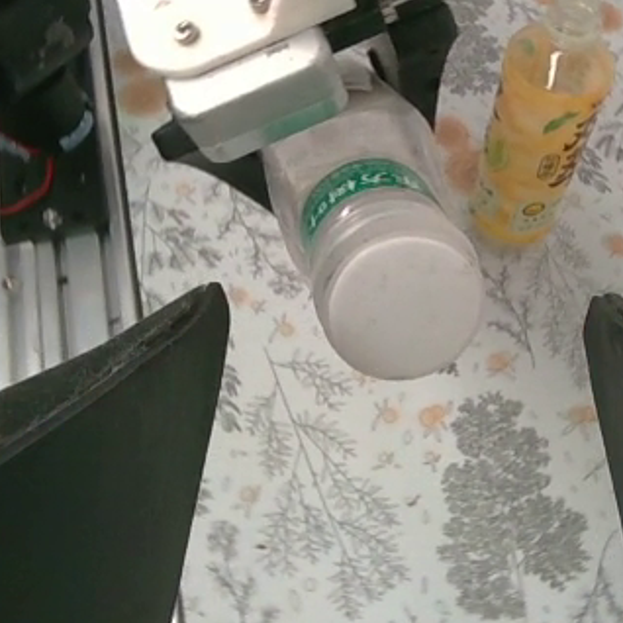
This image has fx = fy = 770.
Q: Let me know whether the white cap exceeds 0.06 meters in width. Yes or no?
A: No.
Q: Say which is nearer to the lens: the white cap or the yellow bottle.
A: The white cap, by the look of it.
